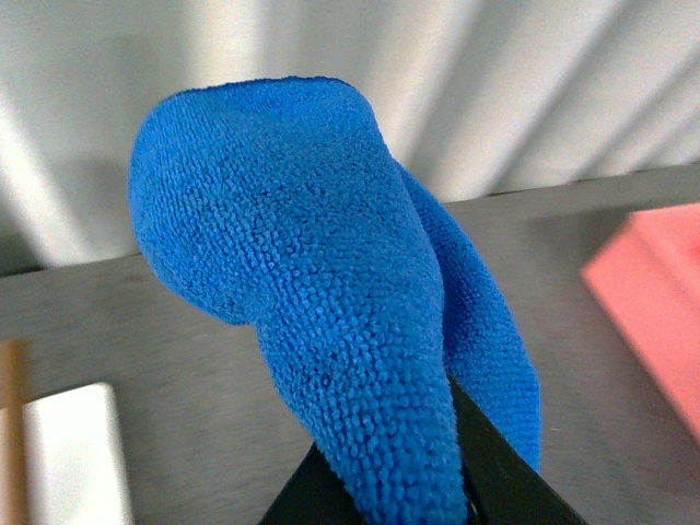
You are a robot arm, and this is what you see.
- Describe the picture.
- A blue cloth is bunched up at a dark gripper above a grey surface, with a red object on the right, a white object and a brown stick-like item on the left, and a pale, shiny backdrop behind.
- does the towel at (x=306, y=273) sit further than 0.06 metres away from the lens
(Y/N)
- Y
- Of the surface at (x=235, y=294) and the surface at (x=55, y=251), which lies nearer to the camera? Reply in plain English.
- The surface at (x=235, y=294), I think.
- The surface at (x=174, y=478) vs the surface at (x=573, y=19), which is nearer the lens? Reply in plain English.
- The surface at (x=174, y=478), by the look of it.
- Which has the lower depth value, the surface at (x=188, y=266) or the surface at (x=211, y=22)? Reply in plain English.
- Going with the surface at (x=188, y=266).
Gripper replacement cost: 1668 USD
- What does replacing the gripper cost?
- Replacing the gripper costs 1668 USD.
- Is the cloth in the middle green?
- No, the cloth in the middle is blue.
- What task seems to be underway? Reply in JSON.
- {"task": "picking up or holding a blue cloth"}
